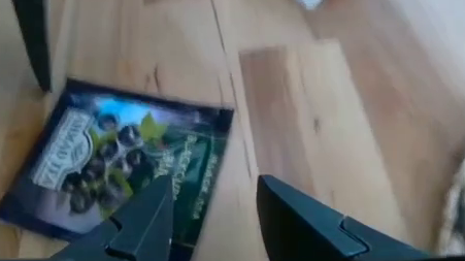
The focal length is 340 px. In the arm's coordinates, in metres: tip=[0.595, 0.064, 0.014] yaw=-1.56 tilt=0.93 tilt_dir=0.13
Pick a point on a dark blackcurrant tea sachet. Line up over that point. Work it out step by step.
Dark blackcurrant tea sachet: pixel (114, 176)
Spot straight below the gripper: (224, 197)
Offset right in the picture ≈ -0.040 m
Offset up in the picture ≈ 0.009 m
Picture right, in the arm's axes = (cos(yaw), sin(yaw)) = (cos(-1.56), sin(-1.56)) = (0.011, -1.000)
Picture up, in the arm's axes = (-sin(yaw), cos(yaw)) = (1.000, 0.011)
Move = offset right × picture right + offset up × picture up = -0.040 × (0.011, -1.000) + 0.009 × (1.000, 0.011) = (0.009, 0.040) m
New position = tip + move = (0.595, 0.064) + (0.009, 0.040) = (0.604, 0.104) m
Distance to move = √(0.009² + 0.040²) = 0.041 m
Lined up to begin with (within 0.02 m)? 0.041 ≥ 0.02, so no
